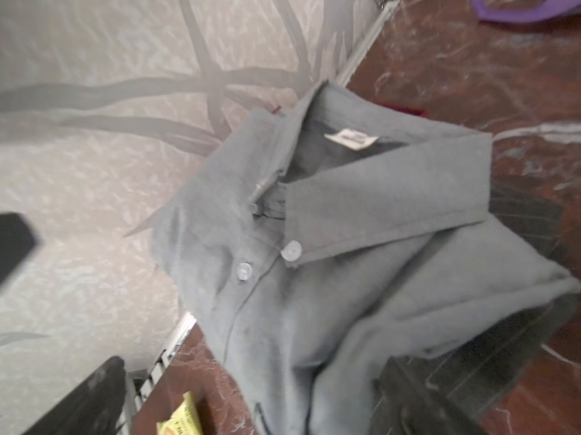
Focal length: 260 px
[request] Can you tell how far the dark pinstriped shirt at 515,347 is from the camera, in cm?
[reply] Approx. 14.5 centimeters.
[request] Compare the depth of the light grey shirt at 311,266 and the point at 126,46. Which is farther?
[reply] The point at 126,46.
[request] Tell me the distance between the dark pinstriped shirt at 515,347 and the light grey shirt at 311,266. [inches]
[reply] Approx. 4.0 inches.
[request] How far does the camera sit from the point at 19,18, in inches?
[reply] Approx. 7.7 inches.
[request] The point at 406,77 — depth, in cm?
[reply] Approx. 32.3 centimeters.
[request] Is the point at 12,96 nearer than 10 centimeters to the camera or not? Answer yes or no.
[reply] No.
